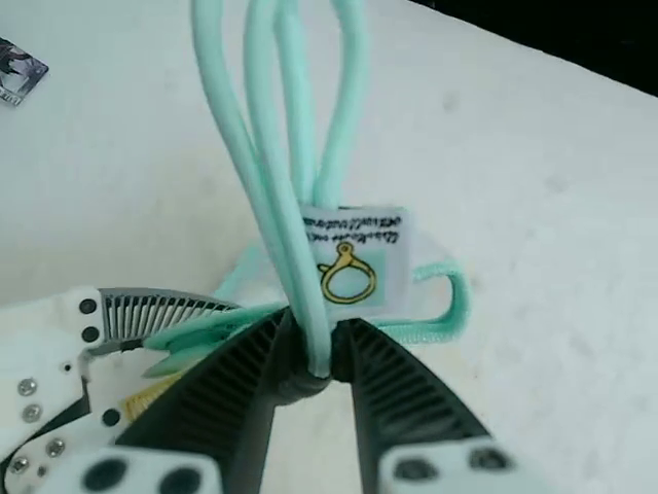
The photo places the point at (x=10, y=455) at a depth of 142 millimetres.
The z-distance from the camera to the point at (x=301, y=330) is 130 millimetres.
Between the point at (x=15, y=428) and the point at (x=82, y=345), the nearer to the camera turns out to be the point at (x=15, y=428).
